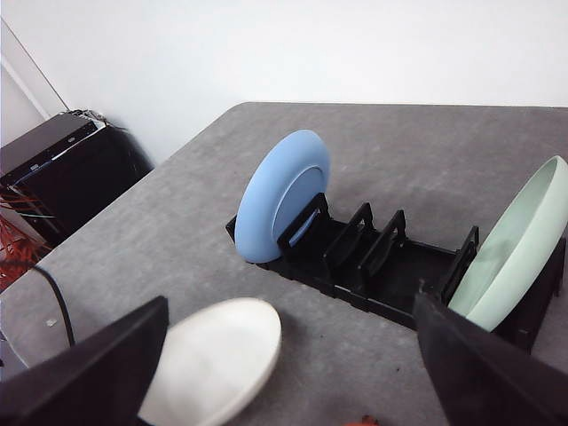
Prompt: Is the spot at (90, 138) nearer the camera than the spot at (415, 398), or is it the reverse?
Response: spot at (415, 398)

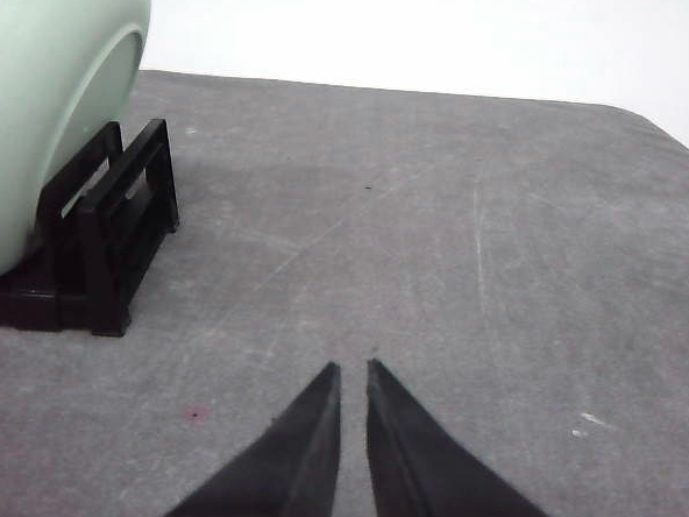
Prompt: Is the spot at (18, 323) nearer the camera than the spot at (515, 214), or is it the reverse?
Response: spot at (18, 323)

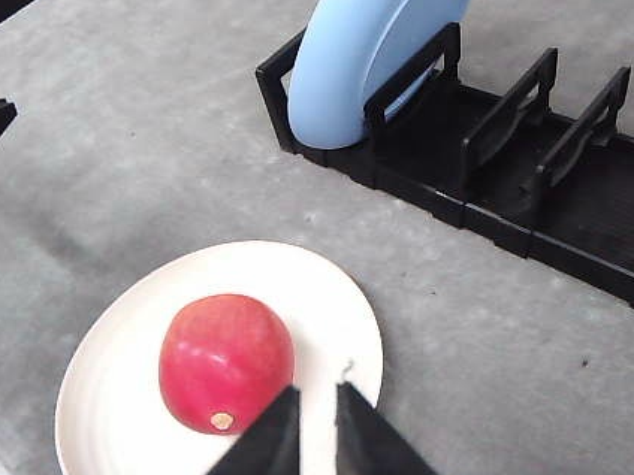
Prompt: Is the spot at (434, 75) nearer the camera than the spot at (435, 468), or is it the reverse?
Response: spot at (435, 468)

